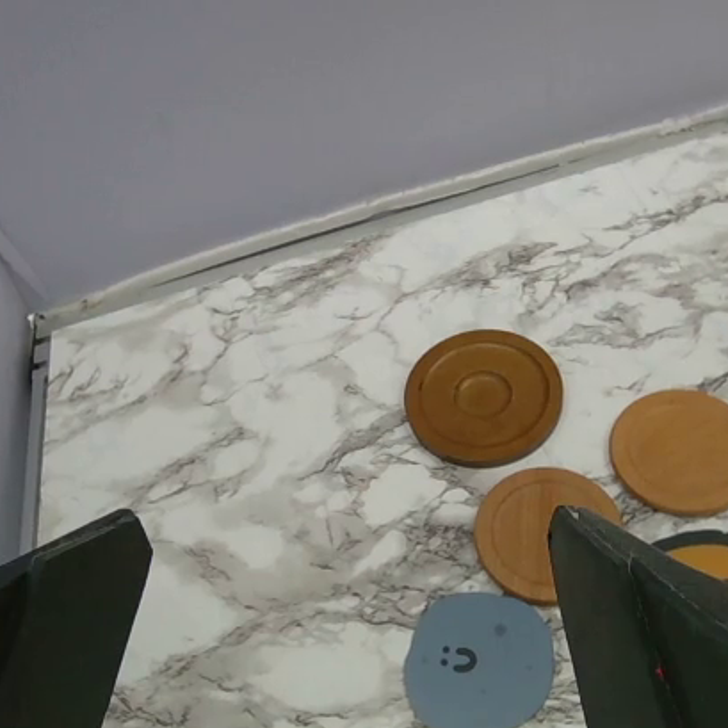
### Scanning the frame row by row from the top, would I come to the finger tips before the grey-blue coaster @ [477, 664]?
Yes

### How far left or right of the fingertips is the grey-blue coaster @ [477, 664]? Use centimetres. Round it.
6 to the right

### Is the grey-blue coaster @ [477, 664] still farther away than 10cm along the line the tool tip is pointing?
No

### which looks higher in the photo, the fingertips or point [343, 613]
The fingertips

